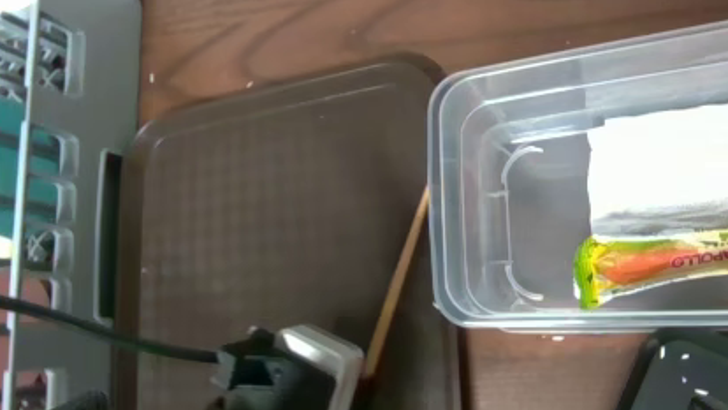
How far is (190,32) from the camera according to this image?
0.537 metres

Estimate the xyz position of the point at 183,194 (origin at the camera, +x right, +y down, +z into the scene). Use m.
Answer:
(-0.154, -0.008, 0.499)

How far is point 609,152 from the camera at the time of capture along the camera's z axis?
13.16 inches

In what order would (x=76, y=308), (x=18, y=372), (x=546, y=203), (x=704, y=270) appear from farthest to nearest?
1. (x=76, y=308)
2. (x=18, y=372)
3. (x=546, y=203)
4. (x=704, y=270)

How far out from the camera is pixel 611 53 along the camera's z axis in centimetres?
30.5

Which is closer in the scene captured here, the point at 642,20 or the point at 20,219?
the point at 642,20

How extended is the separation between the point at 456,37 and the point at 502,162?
0.106 m

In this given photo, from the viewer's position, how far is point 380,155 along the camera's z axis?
1.391 ft

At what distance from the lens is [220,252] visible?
471 millimetres

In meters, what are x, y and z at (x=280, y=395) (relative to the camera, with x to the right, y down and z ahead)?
(-0.041, 0.093, 0.277)

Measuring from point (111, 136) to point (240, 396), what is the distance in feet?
1.052

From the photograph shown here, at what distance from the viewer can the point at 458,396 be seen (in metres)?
0.365

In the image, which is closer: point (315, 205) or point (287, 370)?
point (287, 370)

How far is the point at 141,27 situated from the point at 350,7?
0.745 ft

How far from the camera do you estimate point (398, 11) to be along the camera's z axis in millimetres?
445

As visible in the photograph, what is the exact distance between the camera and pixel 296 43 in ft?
1.580

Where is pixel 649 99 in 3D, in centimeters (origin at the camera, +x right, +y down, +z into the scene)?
(16.8, -6.2, 33.1)

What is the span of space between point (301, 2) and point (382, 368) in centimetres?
30.4

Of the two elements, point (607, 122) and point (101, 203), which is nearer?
point (607, 122)

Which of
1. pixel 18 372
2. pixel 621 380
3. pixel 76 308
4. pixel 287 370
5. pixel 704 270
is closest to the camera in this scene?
pixel 287 370

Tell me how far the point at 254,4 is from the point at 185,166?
152 millimetres

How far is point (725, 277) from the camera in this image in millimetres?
306

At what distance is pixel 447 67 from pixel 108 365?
365 millimetres
